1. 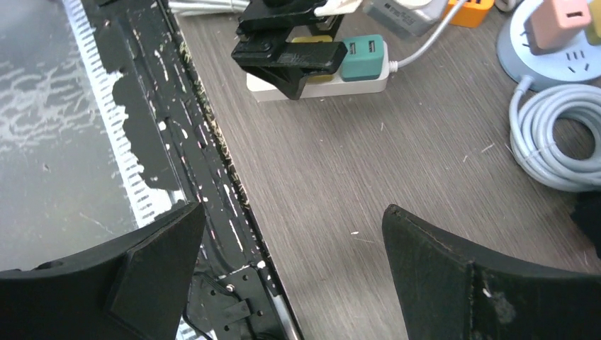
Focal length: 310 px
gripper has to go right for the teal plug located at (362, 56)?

yes

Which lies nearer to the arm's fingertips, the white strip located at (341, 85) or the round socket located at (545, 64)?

the white strip

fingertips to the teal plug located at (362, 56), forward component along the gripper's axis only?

roughly 18.6 cm

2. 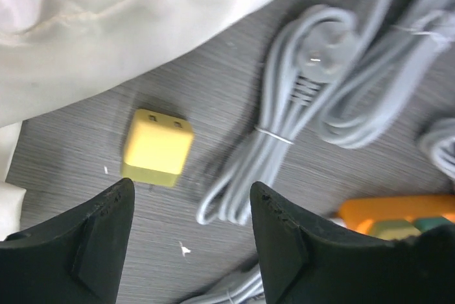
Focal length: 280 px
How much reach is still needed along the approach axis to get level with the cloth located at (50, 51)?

roughly 2.8 cm

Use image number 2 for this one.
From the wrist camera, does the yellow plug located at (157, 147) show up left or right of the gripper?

left

